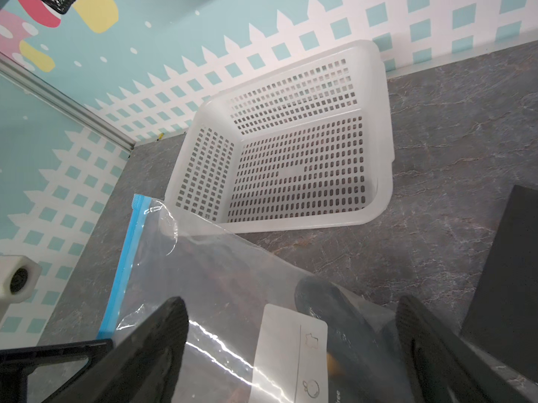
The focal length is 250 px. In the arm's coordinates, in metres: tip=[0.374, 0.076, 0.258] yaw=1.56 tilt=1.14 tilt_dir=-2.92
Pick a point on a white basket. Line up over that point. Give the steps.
White basket: at (286, 154)
Spot straight below the gripper: (391, 345)
Error right in the image ≈ -0.121 m
Error up in the image ≈ 0.285 m
Image right, in the arm's axes = (cos(yaw), sin(yaw)) = (cos(1.56), sin(1.56)) = (0.011, 1.000)
Image up, in the arm's axes = (-sin(yaw), cos(yaw)) = (-1.000, 0.011)
Move = error right * image right + error up * image up = -0.121 * (0.011, 1.000) + 0.285 * (-1.000, 0.011) = (-0.286, -0.118) m
Target = tip + move = (0.374, 0.076) + (-0.286, -0.118) = (0.088, -0.042) m
Distance to move = sqrt((-0.286)^2 + (-0.118)^2) = 0.309 m
Lined up to begin with (within 0.02 m)? 0.309 >= 0.02, so no
